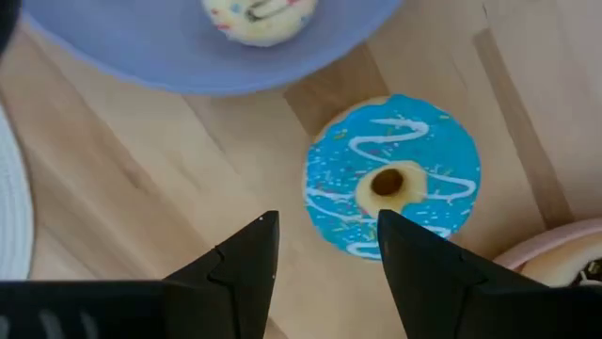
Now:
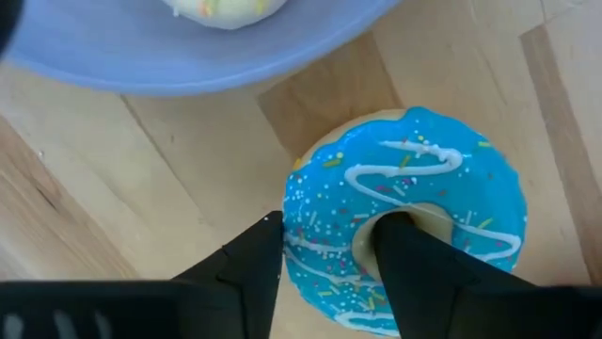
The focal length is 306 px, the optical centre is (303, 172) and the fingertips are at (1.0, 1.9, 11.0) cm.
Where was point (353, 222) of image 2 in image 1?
[356, 176]
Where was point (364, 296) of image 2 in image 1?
[366, 230]
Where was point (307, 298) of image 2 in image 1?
[324, 235]
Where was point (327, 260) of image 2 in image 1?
[338, 204]
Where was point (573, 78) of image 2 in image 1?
[513, 65]
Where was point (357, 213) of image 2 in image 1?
[358, 170]
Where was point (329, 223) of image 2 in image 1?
[339, 178]
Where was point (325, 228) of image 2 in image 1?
[336, 181]
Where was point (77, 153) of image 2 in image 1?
[153, 142]
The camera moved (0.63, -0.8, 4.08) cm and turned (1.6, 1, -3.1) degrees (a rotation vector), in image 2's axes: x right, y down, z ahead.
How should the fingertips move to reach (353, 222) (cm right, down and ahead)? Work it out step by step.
In image 1: (356, 176)
Lens distortion: small
Corrected for the turn = (356, 176) rotated by (-1.6, -1, 3.1) degrees = (350, 187)
Disparity in y = 187 - 222 = -35 px
Pixels from centre = 187 - 172 = 15 px
Depth = (focal length · move down - pixels from centre · move ahead) / disparity = (306 · (-0.8) - 15 · 4.08) / (-35) = (-244.8 - 61.2) / (-35) = -306 / (-35) = 8.7 cm
Right of the camera = (x - centre x) · depth / focal length = (353 - 303) · 8.7 / 306 = 1.4 cm
Down from the camera = (y - centre y) · depth / focal length = (222 - 172) · 8.7 / 306 = 1.4 cm
Offset = (right, down, depth) - fingertips = (1.4, 1.4, 8.7) - (1.0, 1.9, 11.0) = (0.4, -0.5, -2.3) cm
Between the fingers? maybe
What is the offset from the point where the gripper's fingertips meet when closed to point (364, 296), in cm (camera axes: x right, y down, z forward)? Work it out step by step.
In image 1: (366, 230)
Lens distortion: small
Corrected for the turn = (366, 230) rotated by (-1.6, -1, 3.1) degrees = (357, 242)
Disparity in y = 242 - 296 = -54 px
Pixels from centre = 242 - 172 = 70 px
Depth = (focal length · move down - pixels from centre · move ahead) / disparity = (306 · (-0.8) - 70 · 4.08) / (-54) = (-244.8 - 285.6) / (-54) = -530.4 / (-54) = 9.8 cm
Right of the camera = (x - centre x) · depth / focal length = (364 - 303) · 9.8 / 306 = 2.0 cm
Down from the camera = (y - centre y) · depth / focal length = (296 - 172) · 9.8 / 306 = 4.0 cm
Offset = (right, down, depth) - fingertips = (2.0, 4.0, 9.8) - (1.0, 1.9, 11.0) = (1.0, 2.1, -1.2) cm
Between the fingers? maybe
